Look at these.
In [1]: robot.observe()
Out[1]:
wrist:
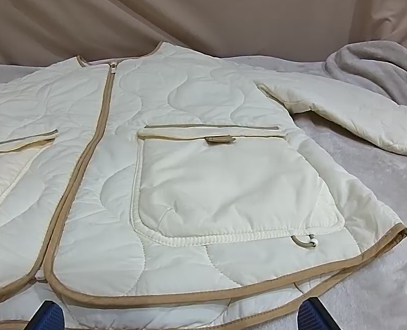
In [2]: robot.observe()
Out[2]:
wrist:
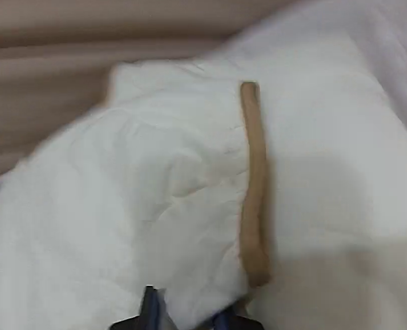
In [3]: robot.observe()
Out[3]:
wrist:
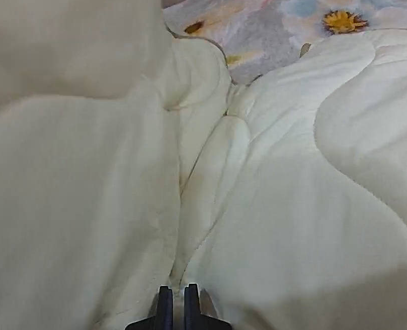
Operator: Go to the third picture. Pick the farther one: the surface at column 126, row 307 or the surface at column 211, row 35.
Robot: the surface at column 211, row 35
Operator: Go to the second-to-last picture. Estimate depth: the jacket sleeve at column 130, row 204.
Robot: 16.0 cm
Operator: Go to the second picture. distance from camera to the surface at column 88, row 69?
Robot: 25.7 cm
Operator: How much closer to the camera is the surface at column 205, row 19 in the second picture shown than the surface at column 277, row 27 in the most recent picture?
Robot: 10.1 cm
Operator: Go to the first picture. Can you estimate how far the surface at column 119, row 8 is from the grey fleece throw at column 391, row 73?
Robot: 53.0 cm
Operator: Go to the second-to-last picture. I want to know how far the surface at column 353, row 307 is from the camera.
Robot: 10.5 cm
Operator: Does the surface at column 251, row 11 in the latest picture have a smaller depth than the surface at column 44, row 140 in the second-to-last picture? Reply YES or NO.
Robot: NO
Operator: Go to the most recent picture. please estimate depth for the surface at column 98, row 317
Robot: 10.2 cm
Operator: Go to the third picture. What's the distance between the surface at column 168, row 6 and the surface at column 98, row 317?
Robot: 61.3 cm
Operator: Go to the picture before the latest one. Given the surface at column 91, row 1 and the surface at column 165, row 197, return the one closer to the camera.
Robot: the surface at column 165, row 197
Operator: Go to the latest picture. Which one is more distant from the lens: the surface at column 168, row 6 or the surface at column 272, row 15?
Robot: the surface at column 168, row 6
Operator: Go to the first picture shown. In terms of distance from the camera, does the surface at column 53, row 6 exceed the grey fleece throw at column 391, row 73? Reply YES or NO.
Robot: NO
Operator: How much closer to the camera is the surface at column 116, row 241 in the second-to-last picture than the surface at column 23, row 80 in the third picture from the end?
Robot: 32.3 cm
